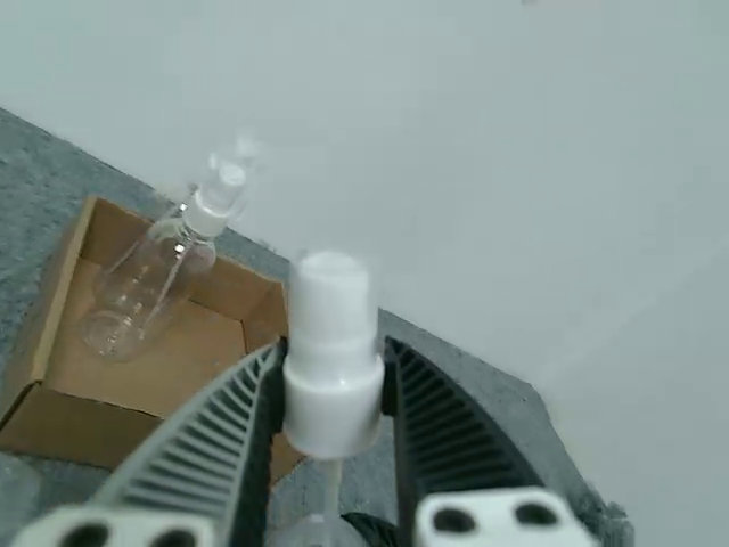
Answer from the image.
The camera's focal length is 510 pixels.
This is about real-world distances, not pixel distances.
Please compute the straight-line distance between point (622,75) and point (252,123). 0.378 metres
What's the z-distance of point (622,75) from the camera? 0.529 metres
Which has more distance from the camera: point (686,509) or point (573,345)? Point (573,345)
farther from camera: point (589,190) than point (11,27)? Yep
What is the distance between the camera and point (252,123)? 0.481 metres
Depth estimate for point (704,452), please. 0.611 metres
